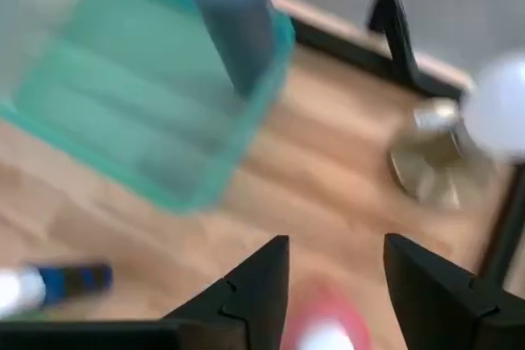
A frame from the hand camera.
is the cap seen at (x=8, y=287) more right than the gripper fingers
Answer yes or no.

no

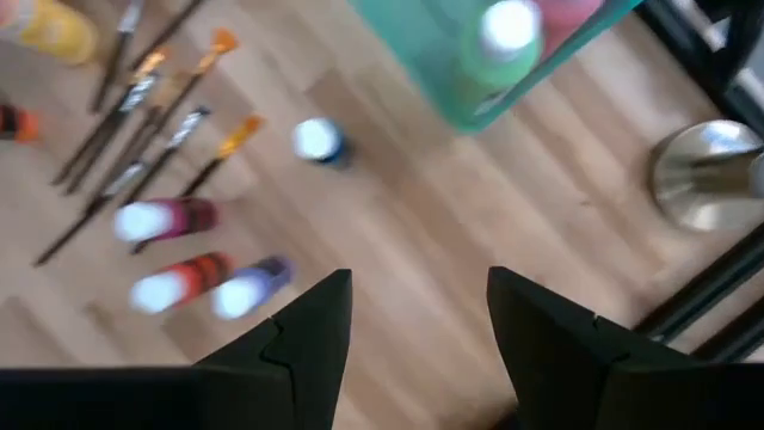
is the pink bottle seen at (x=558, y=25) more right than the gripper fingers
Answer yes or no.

yes

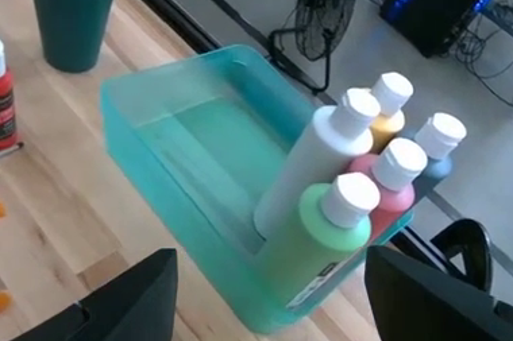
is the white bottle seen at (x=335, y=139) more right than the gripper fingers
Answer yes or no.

yes

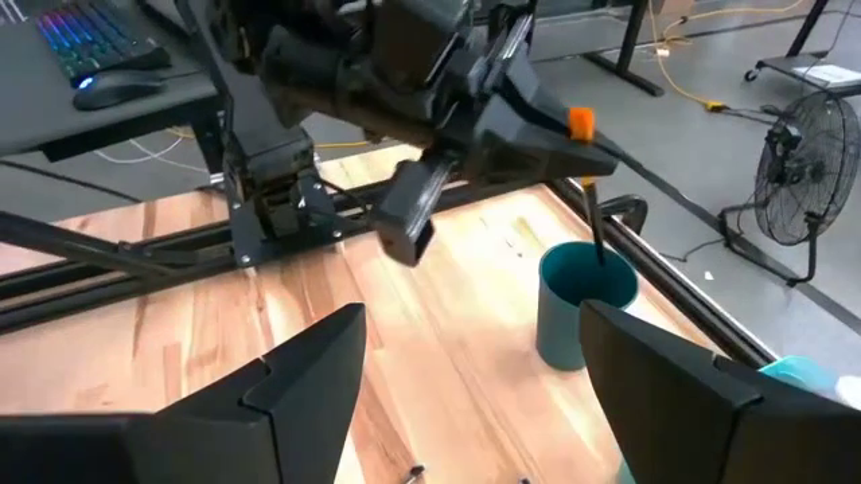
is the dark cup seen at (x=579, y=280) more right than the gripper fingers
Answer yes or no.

yes

